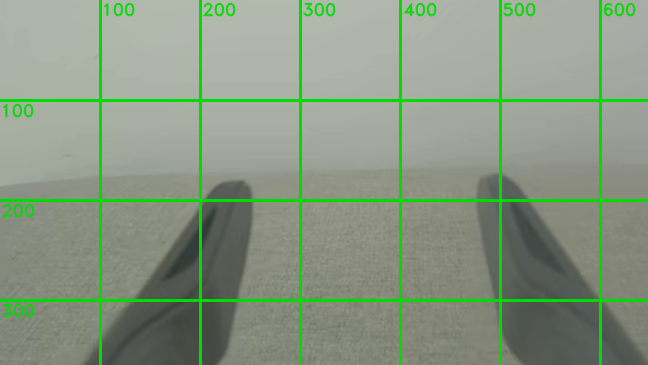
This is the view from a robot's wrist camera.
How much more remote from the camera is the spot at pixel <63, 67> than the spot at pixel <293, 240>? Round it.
Around 27 cm

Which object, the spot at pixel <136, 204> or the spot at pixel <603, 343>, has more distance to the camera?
The spot at pixel <136, 204>

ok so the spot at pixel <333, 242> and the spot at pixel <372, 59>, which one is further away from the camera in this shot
The spot at pixel <372, 59>

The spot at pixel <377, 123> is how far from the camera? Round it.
Around 60 cm

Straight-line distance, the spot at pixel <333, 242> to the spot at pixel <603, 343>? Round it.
Around 28 cm

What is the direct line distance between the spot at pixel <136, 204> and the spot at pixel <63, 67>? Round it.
Around 27 cm

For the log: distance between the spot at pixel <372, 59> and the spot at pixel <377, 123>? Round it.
Around 7 cm

